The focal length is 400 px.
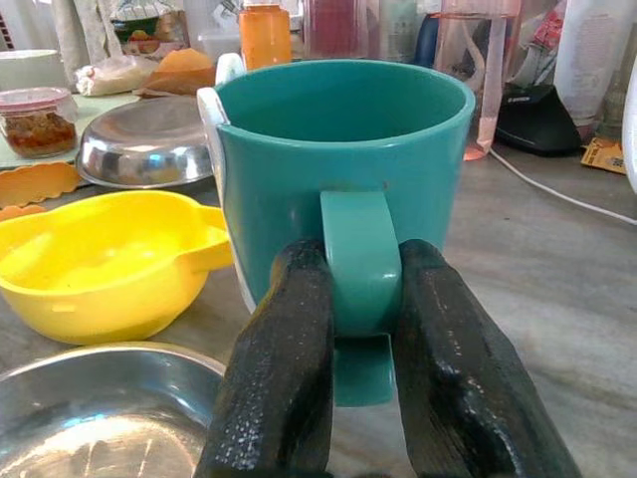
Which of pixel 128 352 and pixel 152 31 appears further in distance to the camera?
pixel 152 31

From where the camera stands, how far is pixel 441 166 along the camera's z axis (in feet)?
0.340

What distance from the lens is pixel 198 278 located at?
0.209m

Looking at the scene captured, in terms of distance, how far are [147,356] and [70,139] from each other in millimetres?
368

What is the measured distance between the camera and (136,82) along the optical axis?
697 millimetres

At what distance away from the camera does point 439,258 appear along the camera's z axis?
84 millimetres

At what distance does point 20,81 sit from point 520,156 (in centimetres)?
60.9

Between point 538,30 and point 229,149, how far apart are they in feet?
1.593

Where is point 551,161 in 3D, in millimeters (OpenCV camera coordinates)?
(248, -73, 424)

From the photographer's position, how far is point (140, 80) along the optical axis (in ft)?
2.300

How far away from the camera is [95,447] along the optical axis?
0.160 m

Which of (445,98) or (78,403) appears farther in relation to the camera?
(78,403)

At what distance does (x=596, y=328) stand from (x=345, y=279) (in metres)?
0.206

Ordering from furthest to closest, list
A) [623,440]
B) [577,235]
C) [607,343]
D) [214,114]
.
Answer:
[577,235], [607,343], [623,440], [214,114]

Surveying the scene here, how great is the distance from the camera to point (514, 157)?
0.435 m

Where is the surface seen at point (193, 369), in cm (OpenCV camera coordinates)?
(-5.0, 5.7, 16.4)

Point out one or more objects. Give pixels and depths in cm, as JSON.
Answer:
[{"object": "teal ceramic mug", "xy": [342, 169], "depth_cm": 9.1}]

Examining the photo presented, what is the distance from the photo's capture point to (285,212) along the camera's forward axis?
103 millimetres
